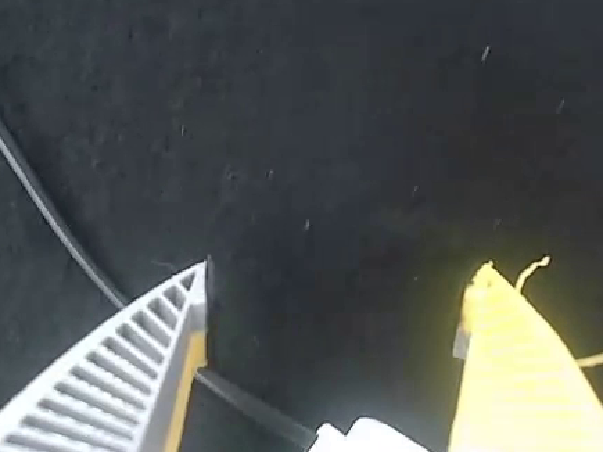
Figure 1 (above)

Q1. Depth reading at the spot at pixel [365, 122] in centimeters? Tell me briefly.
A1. The depth is 18.2 centimetres.

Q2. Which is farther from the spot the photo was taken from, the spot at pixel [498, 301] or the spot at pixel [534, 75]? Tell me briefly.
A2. That's the spot at pixel [534, 75].

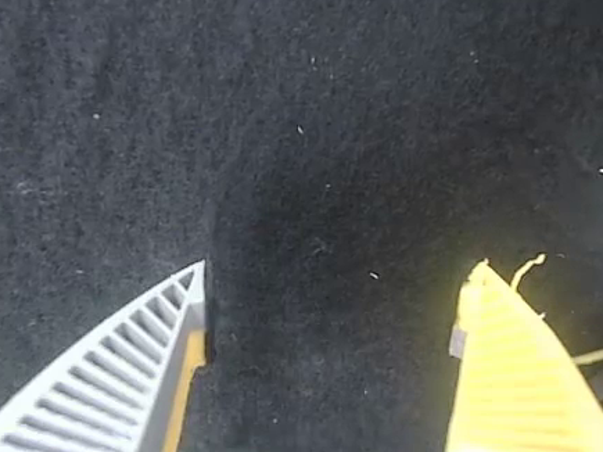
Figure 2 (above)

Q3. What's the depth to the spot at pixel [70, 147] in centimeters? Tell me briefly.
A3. Around 12.8 centimetres.

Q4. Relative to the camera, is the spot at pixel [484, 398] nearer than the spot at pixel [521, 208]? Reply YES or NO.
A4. YES

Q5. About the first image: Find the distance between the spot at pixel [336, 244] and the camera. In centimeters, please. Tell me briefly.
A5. Roughly 17.3 centimetres.

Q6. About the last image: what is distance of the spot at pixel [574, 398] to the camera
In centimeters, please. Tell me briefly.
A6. Somewhere near 9.2 centimetres.

